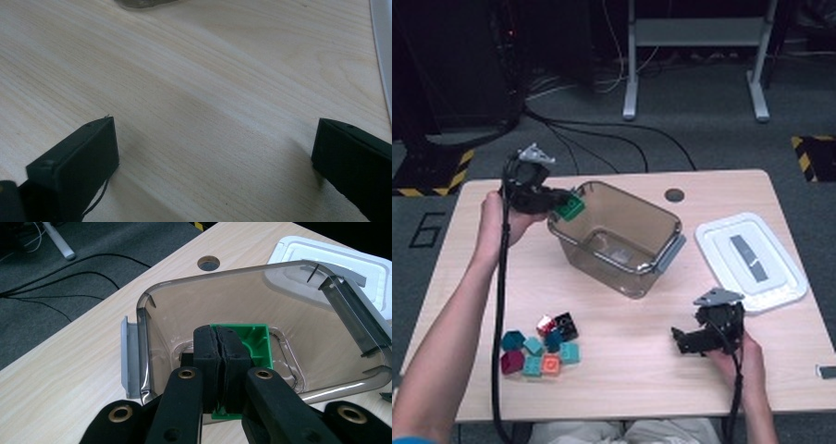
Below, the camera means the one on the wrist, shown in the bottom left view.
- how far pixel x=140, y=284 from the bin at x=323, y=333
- Around 35.9 centimeters
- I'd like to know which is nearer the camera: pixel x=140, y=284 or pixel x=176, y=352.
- Pixel x=176, y=352
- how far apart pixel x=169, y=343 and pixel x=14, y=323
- Around 132.3 centimeters
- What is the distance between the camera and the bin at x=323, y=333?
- Around 33.6 centimeters
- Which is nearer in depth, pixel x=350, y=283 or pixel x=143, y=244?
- Pixel x=350, y=283
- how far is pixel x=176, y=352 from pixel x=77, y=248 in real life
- Around 157.2 centimeters
